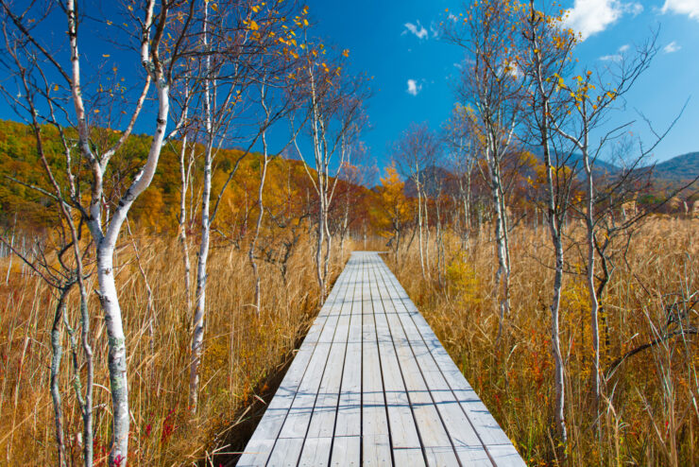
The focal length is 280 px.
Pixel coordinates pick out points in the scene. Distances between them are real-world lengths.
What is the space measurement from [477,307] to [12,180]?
4.85m

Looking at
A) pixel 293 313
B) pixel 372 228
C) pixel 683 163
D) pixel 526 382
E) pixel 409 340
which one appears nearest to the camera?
pixel 526 382

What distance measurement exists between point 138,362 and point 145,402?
1.15 ft

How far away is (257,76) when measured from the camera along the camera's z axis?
2.09 m

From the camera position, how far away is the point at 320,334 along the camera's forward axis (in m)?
3.70

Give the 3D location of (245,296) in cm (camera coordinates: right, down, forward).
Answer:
(-156, 94, 420)

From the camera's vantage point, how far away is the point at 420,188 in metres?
8.86

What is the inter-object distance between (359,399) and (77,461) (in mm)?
1678

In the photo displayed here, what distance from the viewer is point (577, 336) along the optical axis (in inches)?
110

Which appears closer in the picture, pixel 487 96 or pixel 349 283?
pixel 487 96

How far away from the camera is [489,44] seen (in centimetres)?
359

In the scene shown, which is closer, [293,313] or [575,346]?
[575,346]

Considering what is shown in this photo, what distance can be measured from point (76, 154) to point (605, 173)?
510 cm

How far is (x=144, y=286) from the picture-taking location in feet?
12.4

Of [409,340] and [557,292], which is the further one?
[409,340]

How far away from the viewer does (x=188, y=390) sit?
228cm

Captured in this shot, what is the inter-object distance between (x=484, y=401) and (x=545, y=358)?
726 millimetres

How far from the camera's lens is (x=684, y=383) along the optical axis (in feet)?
6.26

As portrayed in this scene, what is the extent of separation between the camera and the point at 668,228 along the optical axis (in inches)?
216

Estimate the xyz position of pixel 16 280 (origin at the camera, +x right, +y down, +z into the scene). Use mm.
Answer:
(-4209, 591, 3559)

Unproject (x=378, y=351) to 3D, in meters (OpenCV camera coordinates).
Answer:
(0.32, 1.32, 3.15)

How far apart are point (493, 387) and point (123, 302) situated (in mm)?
3963

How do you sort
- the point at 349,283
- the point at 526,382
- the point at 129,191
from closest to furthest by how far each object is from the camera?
1. the point at 129,191
2. the point at 526,382
3. the point at 349,283
